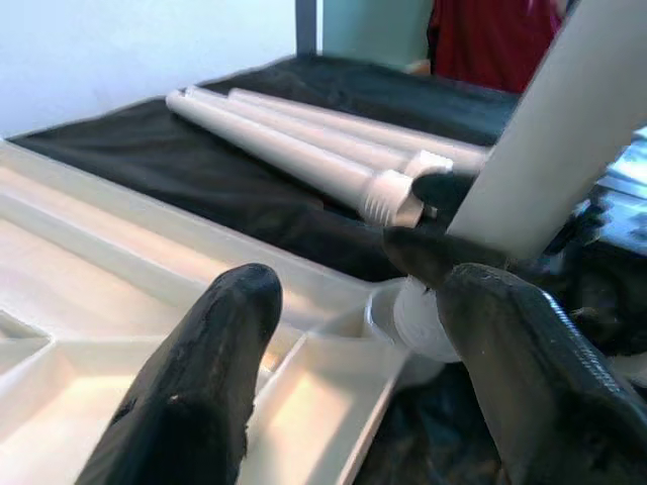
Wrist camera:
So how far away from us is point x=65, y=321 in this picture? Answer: Approximately 21.9 centimetres
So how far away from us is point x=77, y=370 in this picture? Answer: Approximately 20.1 centimetres
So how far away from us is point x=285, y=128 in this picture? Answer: Approximately 40.7 centimetres
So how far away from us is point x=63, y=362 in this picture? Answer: Approximately 20.1 centimetres
